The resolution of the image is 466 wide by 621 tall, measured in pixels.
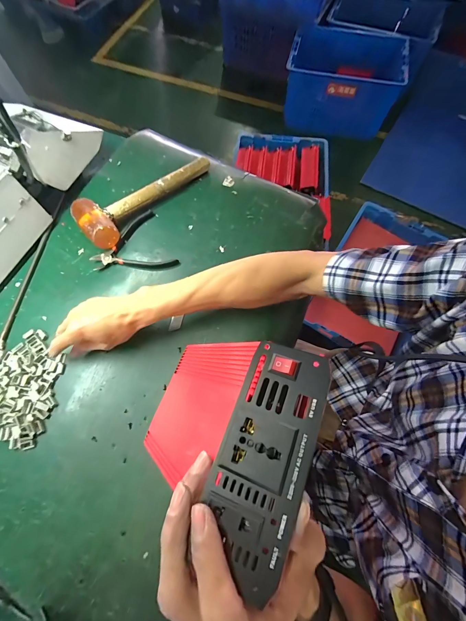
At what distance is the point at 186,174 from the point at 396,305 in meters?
0.451

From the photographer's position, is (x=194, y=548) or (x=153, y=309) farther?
(x=153, y=309)

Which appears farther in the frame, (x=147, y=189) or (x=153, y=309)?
(x=147, y=189)

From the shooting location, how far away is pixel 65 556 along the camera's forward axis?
1.137 ft

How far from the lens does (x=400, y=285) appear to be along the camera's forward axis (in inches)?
11.03

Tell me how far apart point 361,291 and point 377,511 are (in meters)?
0.236

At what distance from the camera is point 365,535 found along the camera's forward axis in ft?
0.921

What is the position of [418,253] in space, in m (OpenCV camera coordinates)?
(0.195, -0.059, 0.283)

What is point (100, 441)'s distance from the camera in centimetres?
39.5

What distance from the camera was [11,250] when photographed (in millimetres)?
463

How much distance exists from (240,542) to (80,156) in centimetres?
63.4

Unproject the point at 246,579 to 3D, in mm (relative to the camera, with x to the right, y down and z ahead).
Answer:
(8, 148, 148)

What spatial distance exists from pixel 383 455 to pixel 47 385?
0.466 meters

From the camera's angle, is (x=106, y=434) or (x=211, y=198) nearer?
(x=106, y=434)

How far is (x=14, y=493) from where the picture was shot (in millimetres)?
369

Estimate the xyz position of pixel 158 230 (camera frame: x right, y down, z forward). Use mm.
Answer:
(-145, -155, 523)

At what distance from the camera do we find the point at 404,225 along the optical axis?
3.297ft

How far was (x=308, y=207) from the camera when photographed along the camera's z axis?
53.6 centimetres

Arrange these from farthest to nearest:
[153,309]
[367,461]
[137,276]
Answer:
[137,276] → [153,309] → [367,461]

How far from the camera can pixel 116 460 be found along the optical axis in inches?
15.27

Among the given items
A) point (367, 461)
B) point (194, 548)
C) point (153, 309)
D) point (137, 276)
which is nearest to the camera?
point (194, 548)

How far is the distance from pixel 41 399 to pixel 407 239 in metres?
1.230

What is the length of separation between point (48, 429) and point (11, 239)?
0.319m
